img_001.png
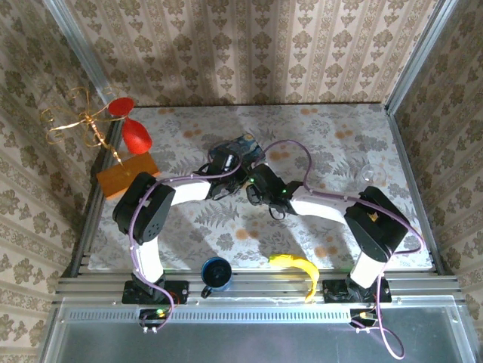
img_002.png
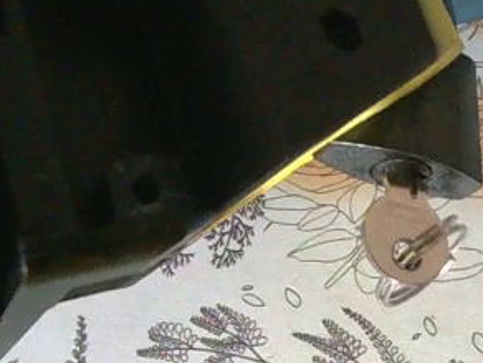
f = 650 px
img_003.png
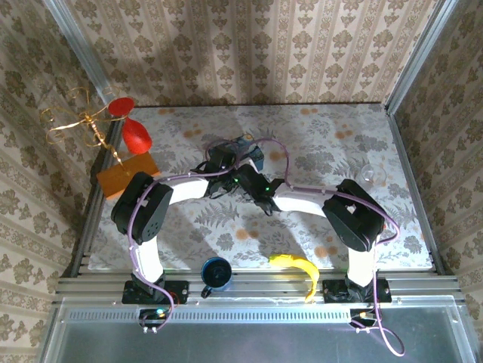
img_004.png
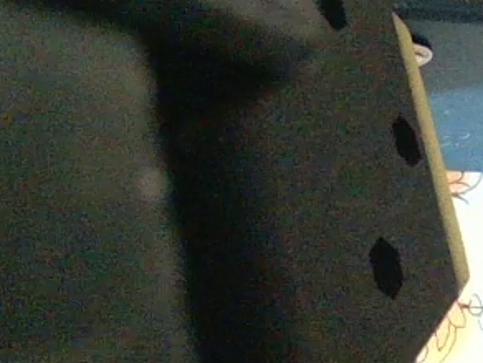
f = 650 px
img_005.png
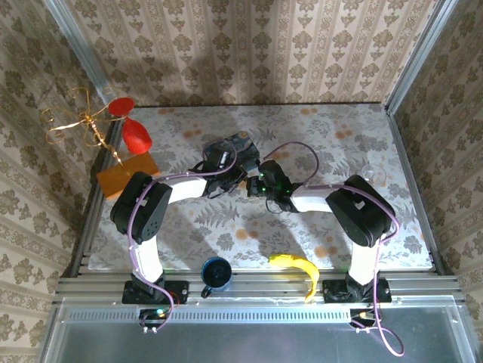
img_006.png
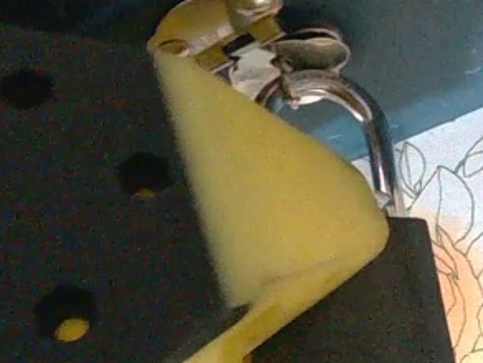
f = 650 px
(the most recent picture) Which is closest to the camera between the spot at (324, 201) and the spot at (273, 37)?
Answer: The spot at (324, 201).
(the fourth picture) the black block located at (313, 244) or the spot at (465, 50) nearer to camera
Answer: The black block located at (313, 244).
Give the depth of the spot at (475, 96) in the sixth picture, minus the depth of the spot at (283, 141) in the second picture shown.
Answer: 6.5 centimetres.
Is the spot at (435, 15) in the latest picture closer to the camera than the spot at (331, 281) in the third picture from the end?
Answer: No.
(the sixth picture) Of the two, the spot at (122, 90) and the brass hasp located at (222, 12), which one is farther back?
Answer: The brass hasp located at (222, 12).
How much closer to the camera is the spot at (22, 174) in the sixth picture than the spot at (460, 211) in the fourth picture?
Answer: 8.5 centimetres.
